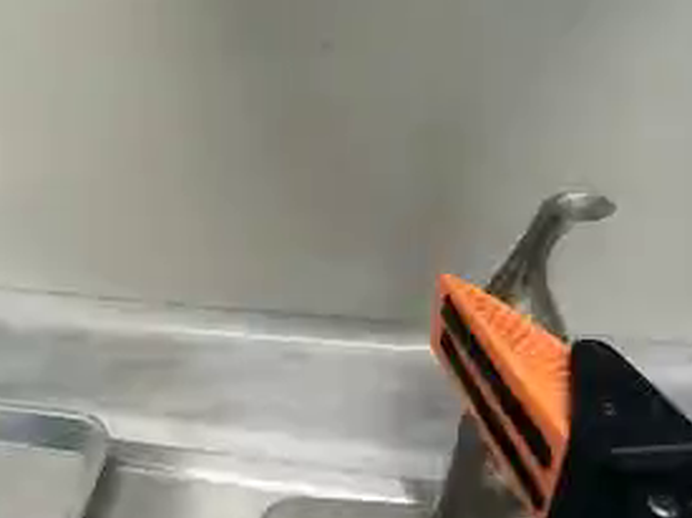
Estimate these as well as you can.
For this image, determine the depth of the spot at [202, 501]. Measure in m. The z-distance from the camera to the spot at [202, 501] is 0.444 m.
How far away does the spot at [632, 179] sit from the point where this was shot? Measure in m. The camera is separated from the spot at [632, 179] by 0.416 m.
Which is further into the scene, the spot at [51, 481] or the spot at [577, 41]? Of the two, the spot at [51, 481] and the spot at [577, 41], the farther is the spot at [51, 481].
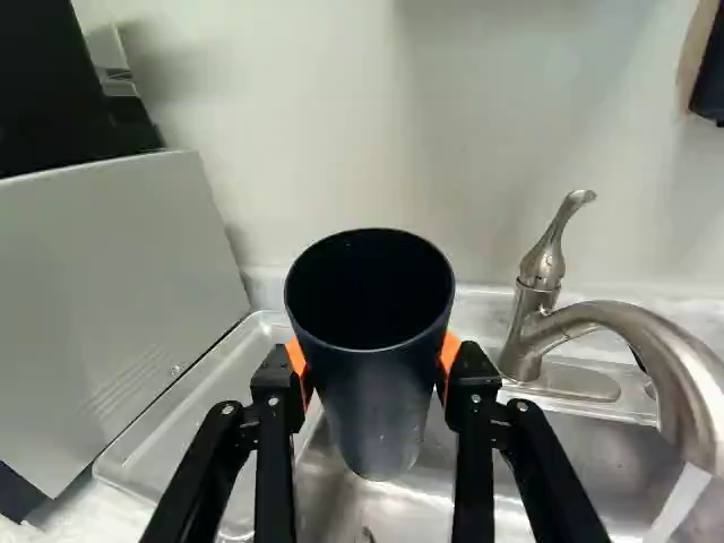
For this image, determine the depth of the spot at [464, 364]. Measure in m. The z-distance from the camera to the spot at [464, 364] is 0.128 m.
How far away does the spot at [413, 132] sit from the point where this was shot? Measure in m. The camera is separated from the spot at [413, 132] by 0.378 m.
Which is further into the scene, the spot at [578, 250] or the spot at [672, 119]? Of the two, the spot at [578, 250] and the spot at [672, 119], the farther is the spot at [578, 250].
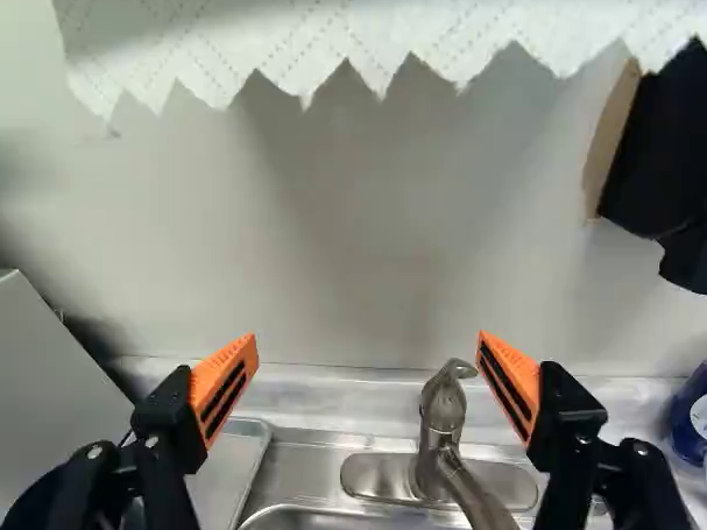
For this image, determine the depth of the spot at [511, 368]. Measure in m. The z-distance from the camera to the spot at [511, 368] is 0.132 m.
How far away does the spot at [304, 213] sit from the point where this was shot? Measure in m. The camera is separated from the spot at [304, 213] by 0.310 m.
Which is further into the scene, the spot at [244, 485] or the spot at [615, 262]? Of the two, the spot at [244, 485] and the spot at [615, 262], the farther is the spot at [244, 485].
